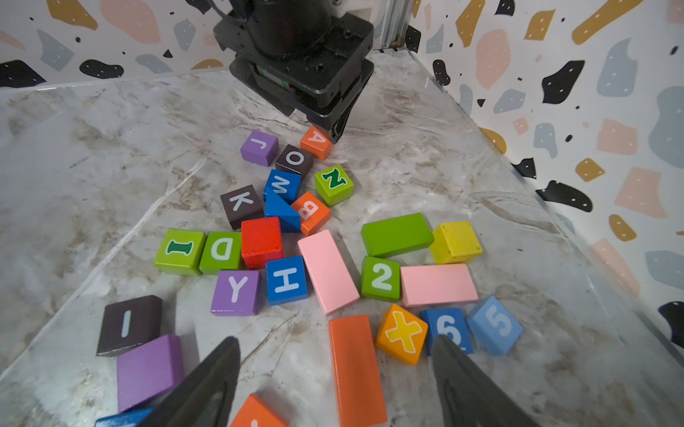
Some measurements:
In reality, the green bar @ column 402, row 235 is 1.2 inches wide.
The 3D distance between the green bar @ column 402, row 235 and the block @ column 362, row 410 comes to 4.9 inches.
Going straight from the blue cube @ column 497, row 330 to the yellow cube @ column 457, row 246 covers 2.5 inches.
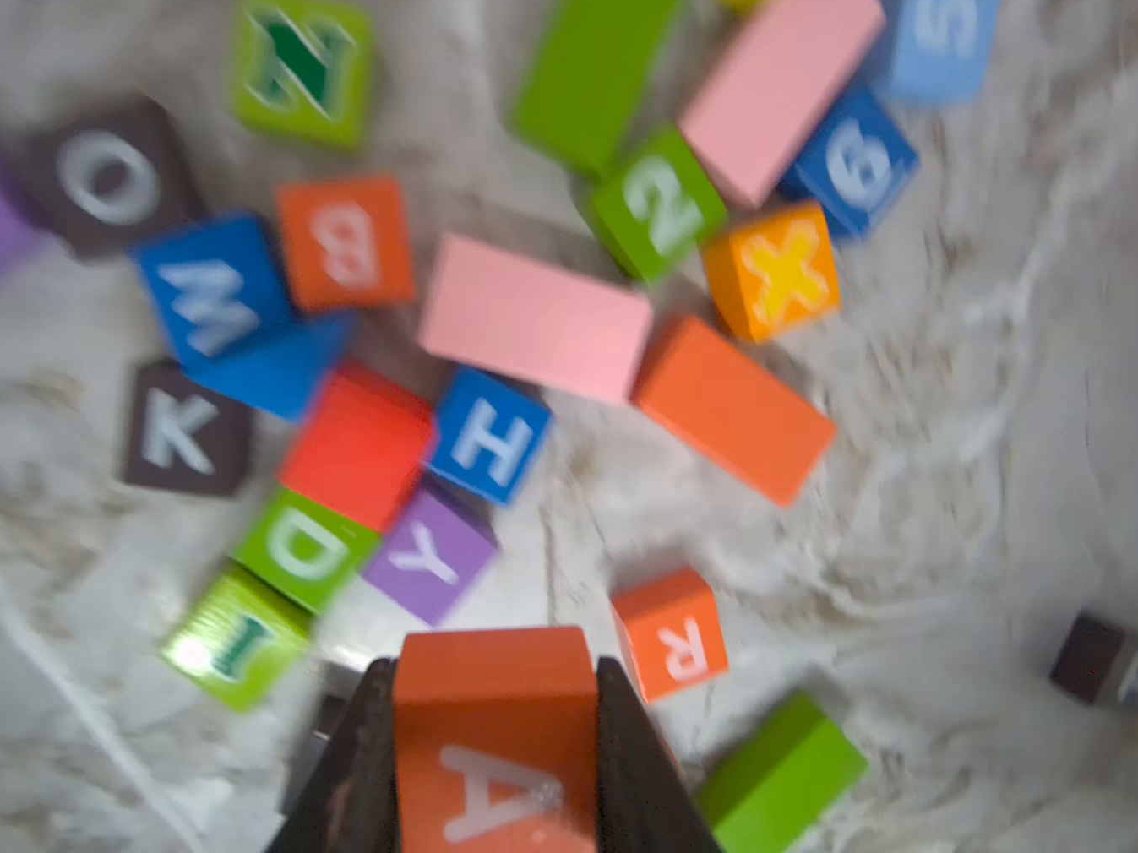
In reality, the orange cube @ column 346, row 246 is 1.2 inches wide.
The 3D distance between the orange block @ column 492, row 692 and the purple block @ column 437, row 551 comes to 3.4 inches.
